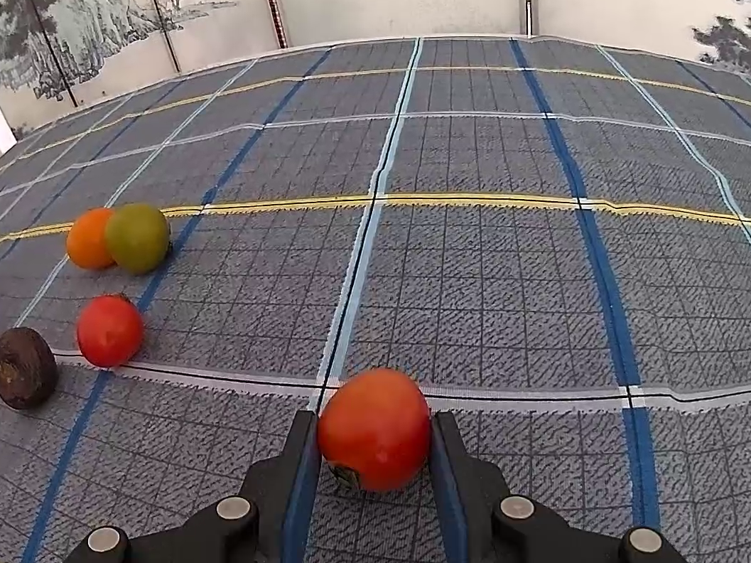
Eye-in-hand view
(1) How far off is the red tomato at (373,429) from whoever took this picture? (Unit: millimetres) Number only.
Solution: 98
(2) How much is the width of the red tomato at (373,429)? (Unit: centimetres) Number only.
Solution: 2.7
